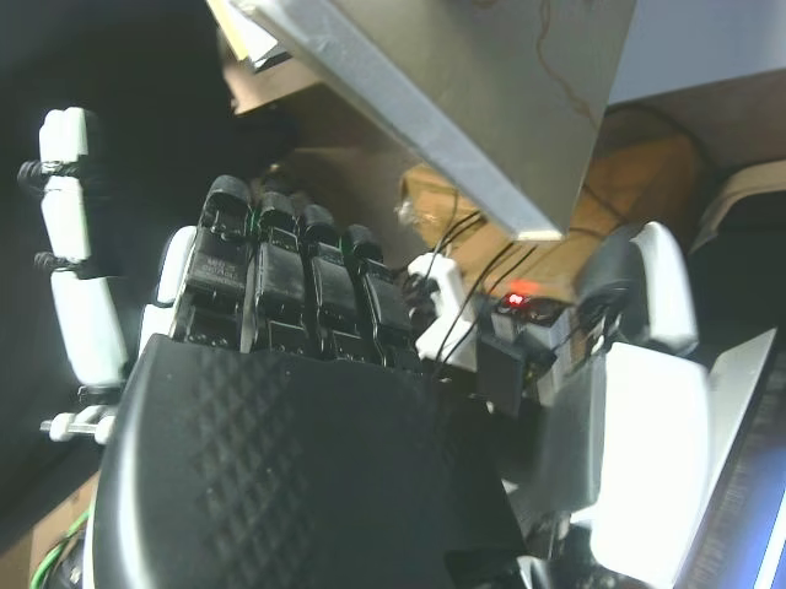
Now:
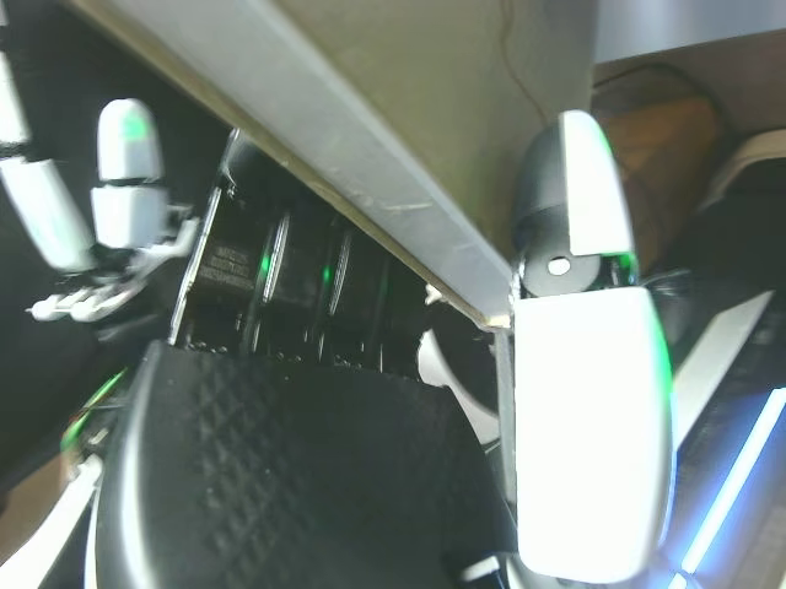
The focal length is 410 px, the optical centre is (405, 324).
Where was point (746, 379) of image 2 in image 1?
[763, 431]
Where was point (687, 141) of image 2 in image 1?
[672, 180]
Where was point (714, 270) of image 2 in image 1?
[712, 309]
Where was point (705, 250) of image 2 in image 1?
[702, 290]
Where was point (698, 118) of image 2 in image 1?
[680, 157]
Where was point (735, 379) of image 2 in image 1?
[753, 431]
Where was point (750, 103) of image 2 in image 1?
[731, 140]
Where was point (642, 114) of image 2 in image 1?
[623, 155]
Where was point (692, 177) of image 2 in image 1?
[680, 215]
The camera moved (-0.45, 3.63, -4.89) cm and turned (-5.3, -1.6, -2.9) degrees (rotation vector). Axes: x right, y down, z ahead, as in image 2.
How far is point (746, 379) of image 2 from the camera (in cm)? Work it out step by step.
In image 1: (763, 431)
Lens distortion: too large to triangulate
Depth by eye ≈ 55.0 cm
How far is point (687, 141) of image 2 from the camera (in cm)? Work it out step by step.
In image 1: (672, 180)
Lens distortion: too large to triangulate
Depth by eye ≈ 69.8 cm
